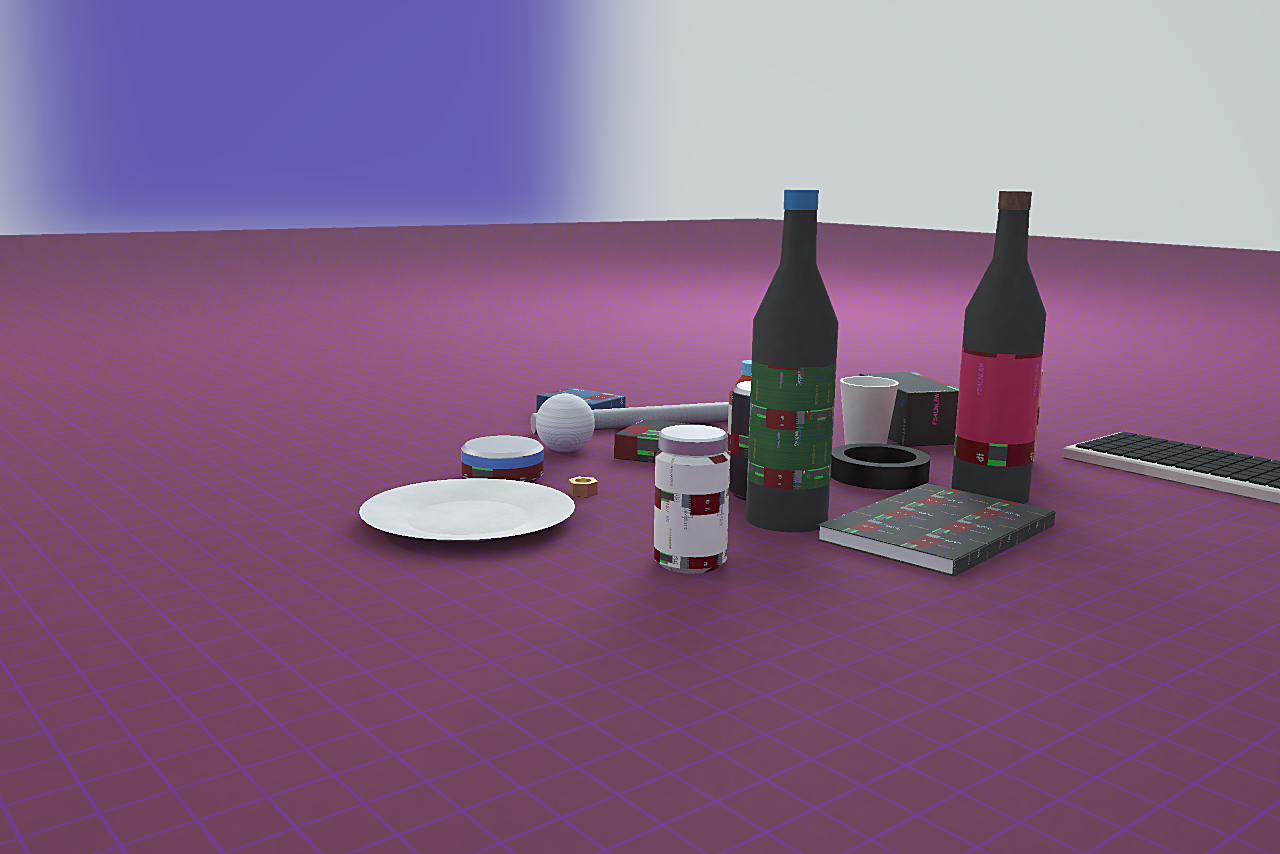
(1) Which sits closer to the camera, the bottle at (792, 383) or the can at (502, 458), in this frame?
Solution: The closer one is the bottle.
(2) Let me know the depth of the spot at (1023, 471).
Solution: It's about 1136 millimetres away.
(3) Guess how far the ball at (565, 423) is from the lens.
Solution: The depth is 1285 millimetres.
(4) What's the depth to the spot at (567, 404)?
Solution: Maybe 1292 millimetres.
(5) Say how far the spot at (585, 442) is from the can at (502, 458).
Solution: It's about 160 millimetres.
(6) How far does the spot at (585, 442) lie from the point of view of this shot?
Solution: The depth is 1309 millimetres.
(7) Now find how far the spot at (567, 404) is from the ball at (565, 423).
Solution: Just about 22 millimetres.
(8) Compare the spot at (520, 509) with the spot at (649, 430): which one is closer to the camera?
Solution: Going with the spot at (520, 509).
